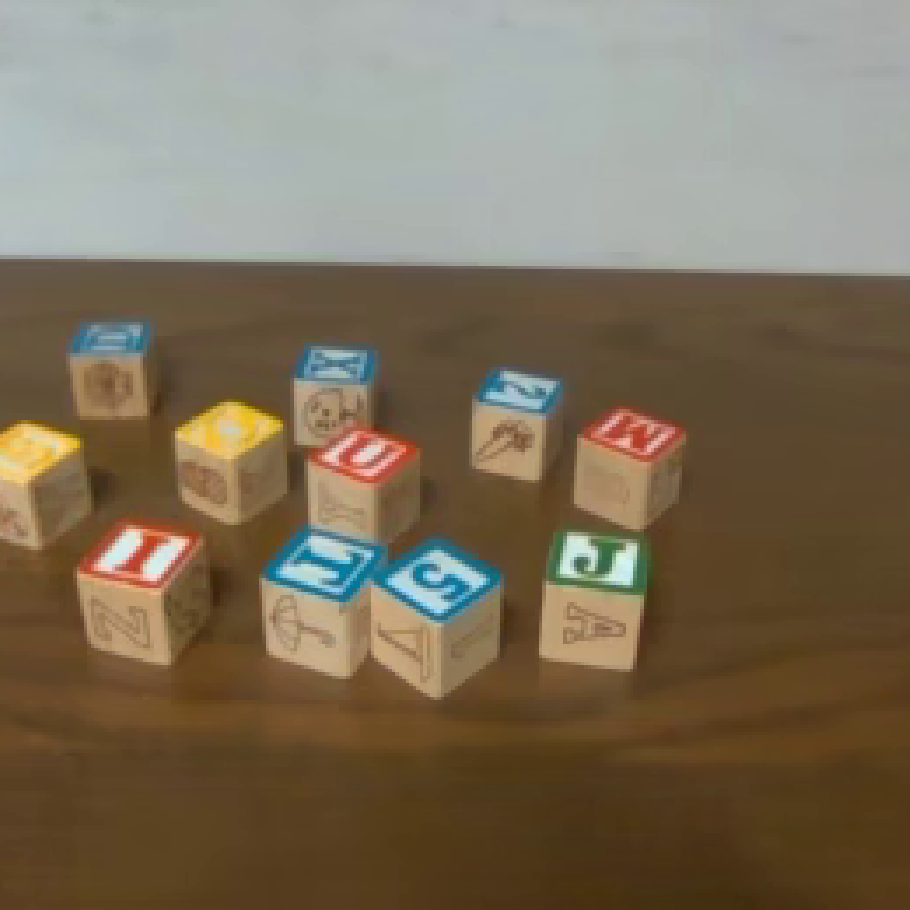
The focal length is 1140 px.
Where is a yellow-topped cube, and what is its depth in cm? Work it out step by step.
Position in the image: (229, 446)
Endpoints: (231, 404), (231, 523)
Apparent size = 523 - 404 = 119 px
True size ~ 4.3 cm
Depth = focal length * true size / apparent size = 1140 * 4.3 / 119 = 41.2 cm
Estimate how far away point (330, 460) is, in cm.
39.3
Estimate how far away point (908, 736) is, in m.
0.328
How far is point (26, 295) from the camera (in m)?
0.575
